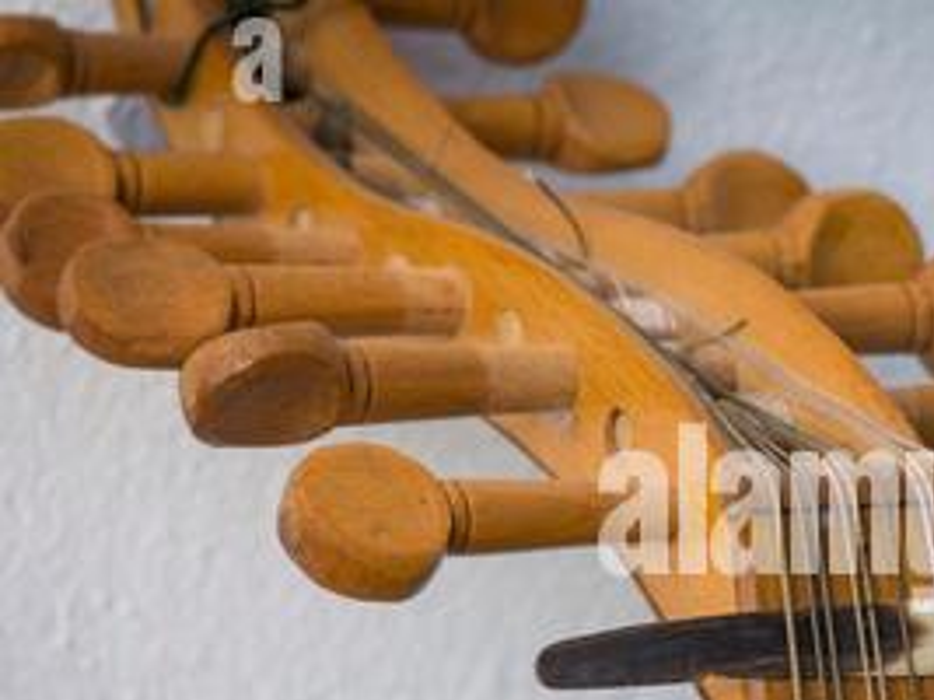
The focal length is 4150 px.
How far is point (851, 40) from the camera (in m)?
0.879
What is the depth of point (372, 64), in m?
0.761
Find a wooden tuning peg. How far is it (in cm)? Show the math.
Pixel: (236, 299)
Opposite edges: (61, 299), (467, 299)
Apparent size = 467 - 61 = 406 px
Physical size ~ 6.3 cm
Distance from the camera = focal length * physical size / apparent size = 4150 * 6.3 / 406 = 64.4 cm
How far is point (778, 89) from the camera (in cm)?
87.5
